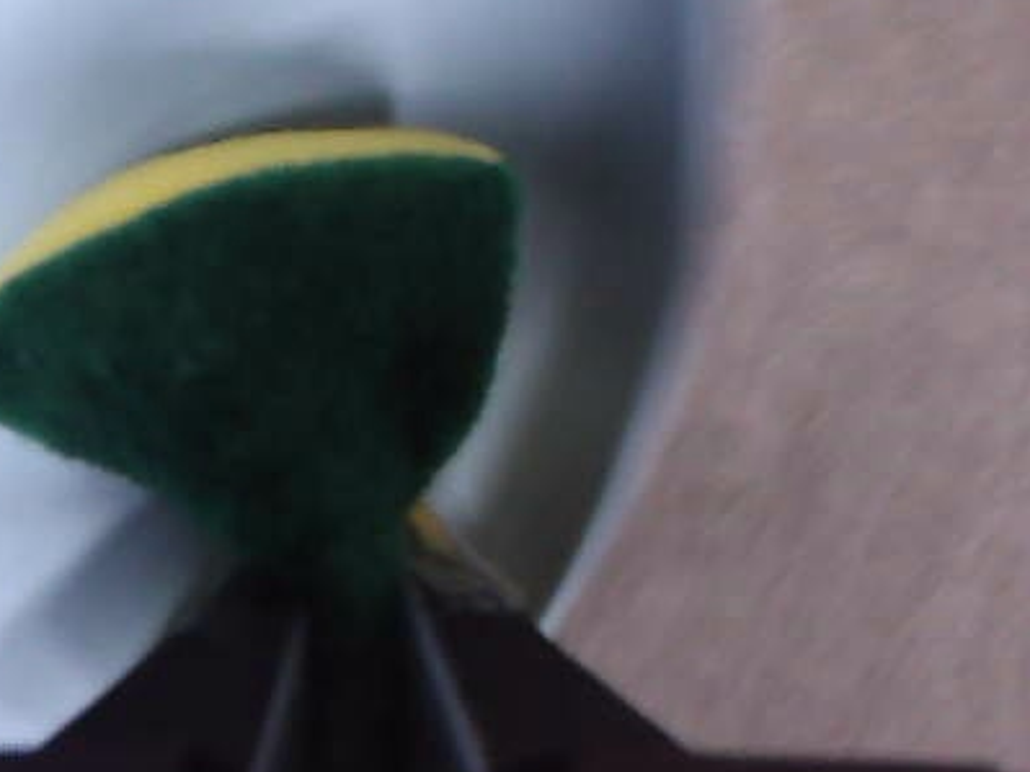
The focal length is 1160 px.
> Could you estimate how far the sponge at pixel <256, 326> is from the camera?
5.3 inches.
> Tell me how wide the sponge at pixel <256, 326> is.
2.4 inches.
